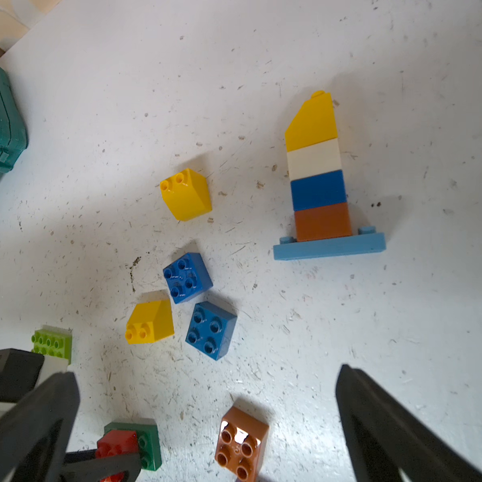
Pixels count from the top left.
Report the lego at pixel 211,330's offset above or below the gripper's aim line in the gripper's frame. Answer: down by 6.9 centimeters
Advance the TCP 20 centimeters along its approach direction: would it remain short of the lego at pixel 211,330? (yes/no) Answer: no
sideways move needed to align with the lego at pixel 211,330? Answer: right by 0.6 centimeters
